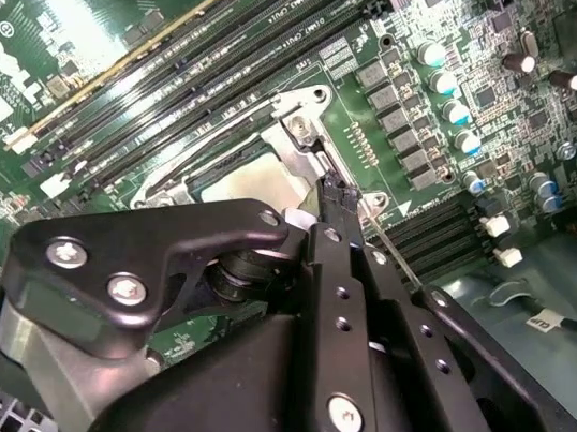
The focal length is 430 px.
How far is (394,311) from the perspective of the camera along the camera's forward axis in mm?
101

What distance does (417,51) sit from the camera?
0.541 ft

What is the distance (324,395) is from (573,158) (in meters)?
0.181

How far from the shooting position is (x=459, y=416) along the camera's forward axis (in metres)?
0.073

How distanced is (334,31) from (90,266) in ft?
0.420

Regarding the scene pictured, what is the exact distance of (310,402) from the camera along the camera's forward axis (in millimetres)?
63

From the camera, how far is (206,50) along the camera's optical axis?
6.36 inches

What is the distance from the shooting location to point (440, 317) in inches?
4.51

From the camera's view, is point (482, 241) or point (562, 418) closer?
point (562, 418)

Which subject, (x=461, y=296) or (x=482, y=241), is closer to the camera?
(x=482, y=241)

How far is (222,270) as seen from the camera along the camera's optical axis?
0.111 meters

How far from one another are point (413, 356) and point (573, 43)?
0.141m

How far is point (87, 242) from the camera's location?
7.6 cm

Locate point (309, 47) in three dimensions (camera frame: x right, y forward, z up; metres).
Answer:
(0.008, 0.163, 0.064)

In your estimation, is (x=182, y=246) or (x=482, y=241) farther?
(x=482, y=241)

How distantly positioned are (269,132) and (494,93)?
0.307 feet

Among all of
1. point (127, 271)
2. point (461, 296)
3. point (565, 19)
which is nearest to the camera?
point (127, 271)

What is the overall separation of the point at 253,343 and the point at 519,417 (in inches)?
2.55

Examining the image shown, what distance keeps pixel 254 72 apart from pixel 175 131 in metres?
0.041

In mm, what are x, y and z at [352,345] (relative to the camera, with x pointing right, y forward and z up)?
(12, 80, -25)

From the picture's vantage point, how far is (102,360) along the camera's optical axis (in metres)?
0.068

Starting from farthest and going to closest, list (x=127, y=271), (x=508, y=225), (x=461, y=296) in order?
(x=461, y=296) → (x=508, y=225) → (x=127, y=271)

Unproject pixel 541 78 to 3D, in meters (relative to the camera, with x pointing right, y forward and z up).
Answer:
(0.102, 0.170, 0.056)
